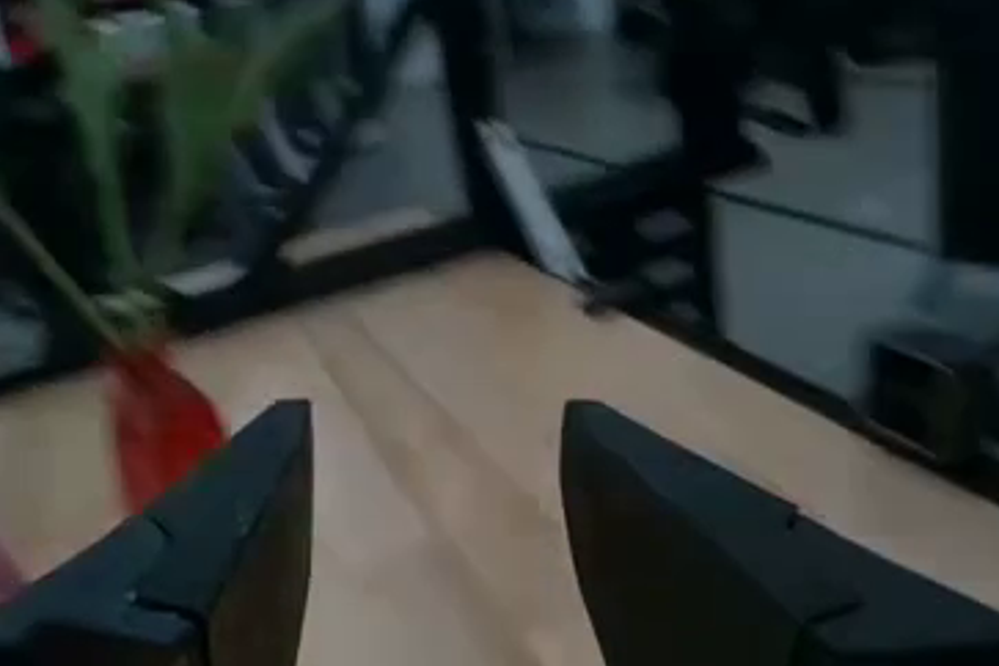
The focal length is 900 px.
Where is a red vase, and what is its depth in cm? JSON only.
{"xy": [172, 436], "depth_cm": 40.9}
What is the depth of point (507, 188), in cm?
72.8
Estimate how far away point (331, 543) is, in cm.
42.5
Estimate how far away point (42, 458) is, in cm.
57.4
